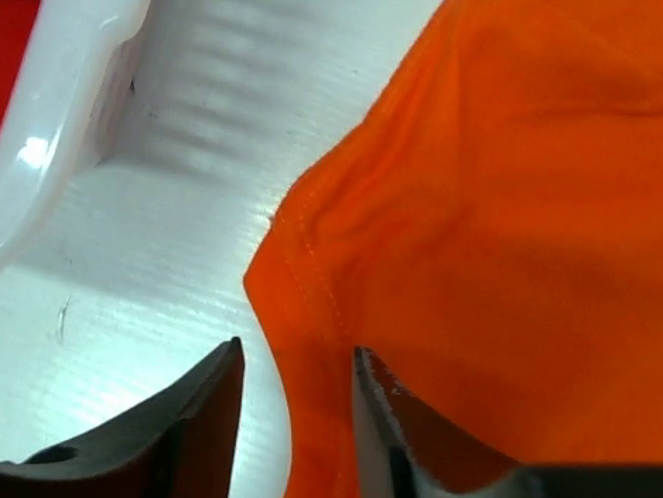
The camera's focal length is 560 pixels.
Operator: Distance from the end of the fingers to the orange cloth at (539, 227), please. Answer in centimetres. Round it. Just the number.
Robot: 10
